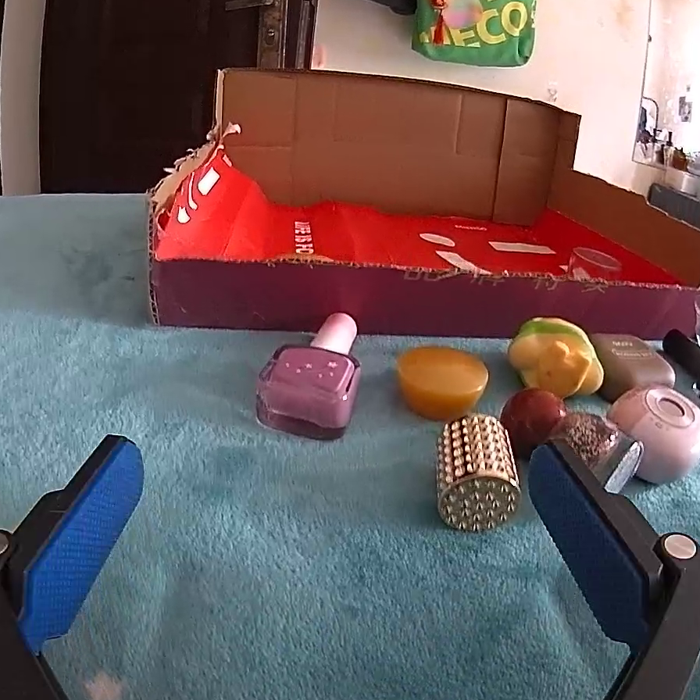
After a 180-degree roll of the camera about its lens axis, is the round orange soap at (443, 383) pictured to the right or left of the purple nail polish bottle at (308, 387)?
Left
Would it be false to say the purple nail polish bottle at (308, 387) is to the right of the round orange soap at (443, 383) from the camera's view?
Yes
